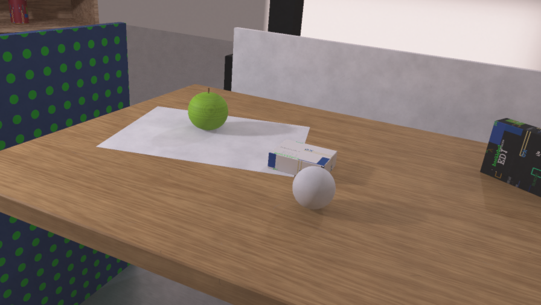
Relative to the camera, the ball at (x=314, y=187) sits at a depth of 55 centimetres.
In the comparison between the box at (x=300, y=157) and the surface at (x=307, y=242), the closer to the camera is the surface at (x=307, y=242).
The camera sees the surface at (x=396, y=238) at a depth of 53 centimetres.
